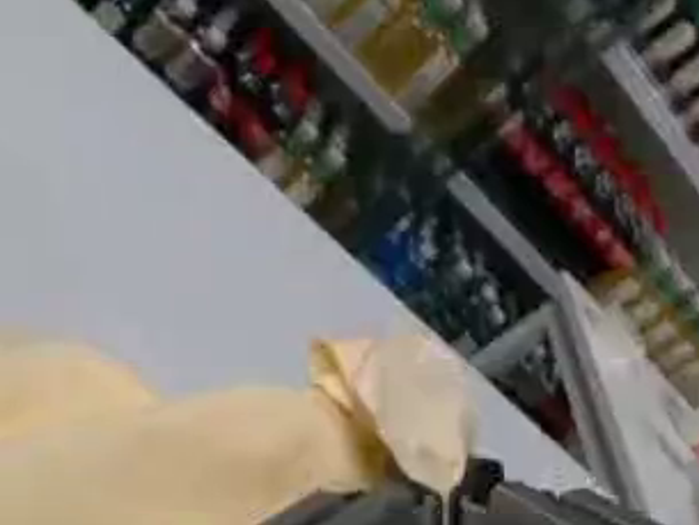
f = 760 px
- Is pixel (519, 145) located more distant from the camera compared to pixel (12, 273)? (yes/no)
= Yes
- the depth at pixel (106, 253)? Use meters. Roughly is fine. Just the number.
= 0.4
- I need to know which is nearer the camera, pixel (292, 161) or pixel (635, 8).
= pixel (635, 8)
